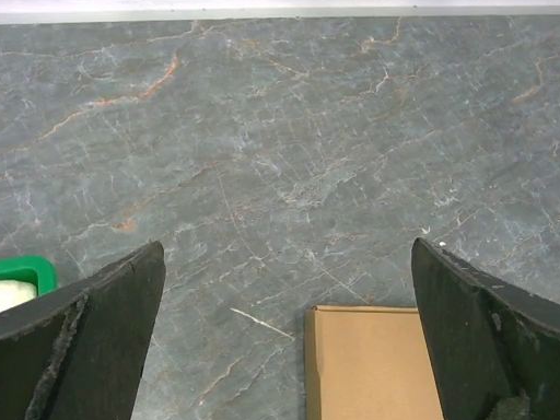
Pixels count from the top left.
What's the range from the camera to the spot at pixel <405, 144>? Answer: ~54.1 centimeters
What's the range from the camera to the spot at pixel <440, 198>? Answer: ~52.2 centimeters
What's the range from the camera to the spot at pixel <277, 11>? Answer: ~58.2 centimeters
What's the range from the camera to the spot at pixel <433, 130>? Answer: ~56.0 centimeters
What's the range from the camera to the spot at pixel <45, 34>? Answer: ~49.4 centimeters
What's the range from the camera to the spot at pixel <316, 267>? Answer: ~45.7 centimeters
